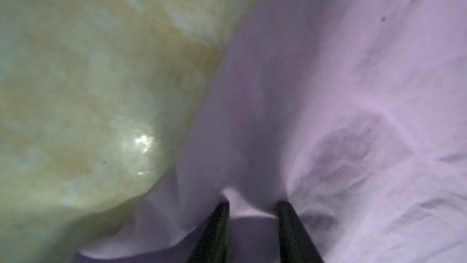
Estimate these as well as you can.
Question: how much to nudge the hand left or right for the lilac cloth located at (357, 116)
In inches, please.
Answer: Right by 1.9 inches

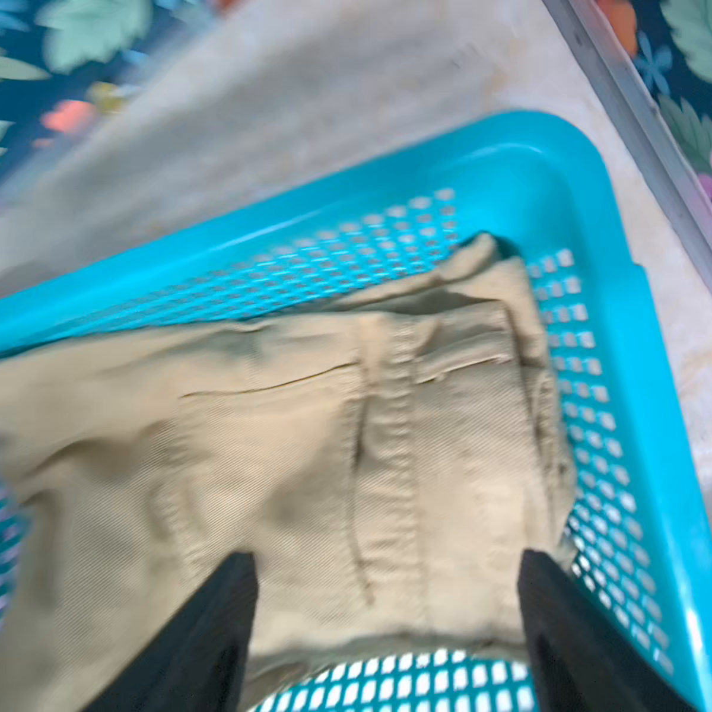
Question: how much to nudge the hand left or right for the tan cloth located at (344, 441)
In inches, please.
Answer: Left by 0.5 inches

